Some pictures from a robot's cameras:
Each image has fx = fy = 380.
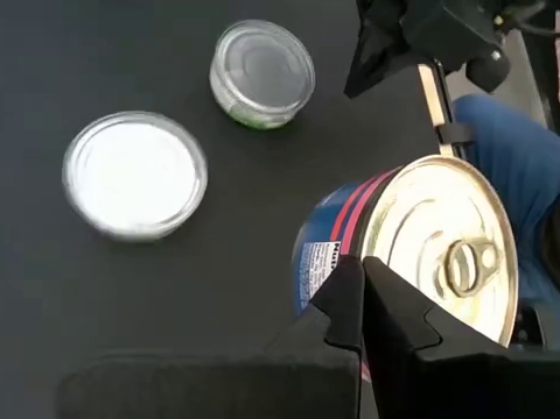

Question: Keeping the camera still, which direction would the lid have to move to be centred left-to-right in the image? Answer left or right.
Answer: Left.

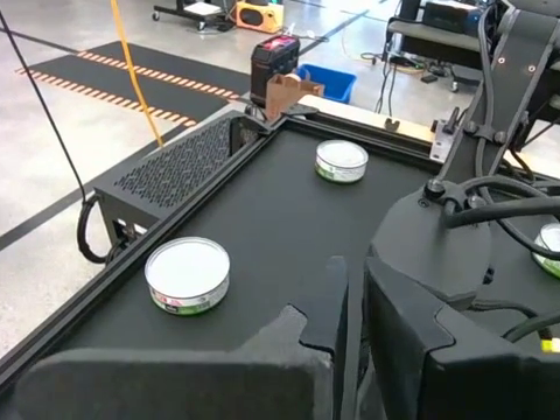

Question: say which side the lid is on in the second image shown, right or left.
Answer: Left.

